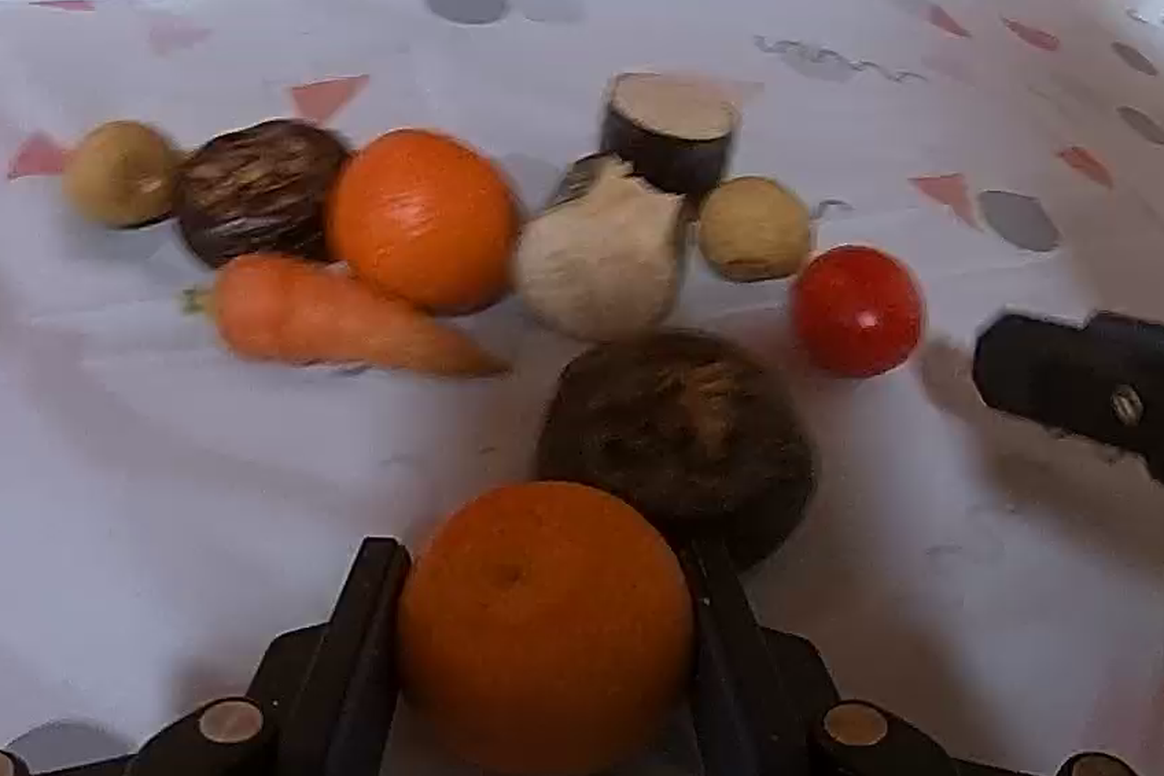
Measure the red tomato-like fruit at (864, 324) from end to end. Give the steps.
Real span ~ 2.8 cm
Edge pixels: (828, 252), (887, 370)
Span in pixels = sqrt((887 - 828)**2 + (370 - 252)**2) = 132 px
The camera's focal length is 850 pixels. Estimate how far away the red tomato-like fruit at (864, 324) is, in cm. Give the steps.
Depth = focal length * real span / span in pixels = 850 * 2.8 / 132 = 18.0 cm
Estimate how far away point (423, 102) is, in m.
0.237
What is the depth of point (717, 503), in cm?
12.7
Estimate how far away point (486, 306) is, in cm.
17.8
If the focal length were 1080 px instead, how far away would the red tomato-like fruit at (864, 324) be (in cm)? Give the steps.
Depth = focal length * real span / span in pixels = 1080 * 2.8 / 132 = 22.9 cm
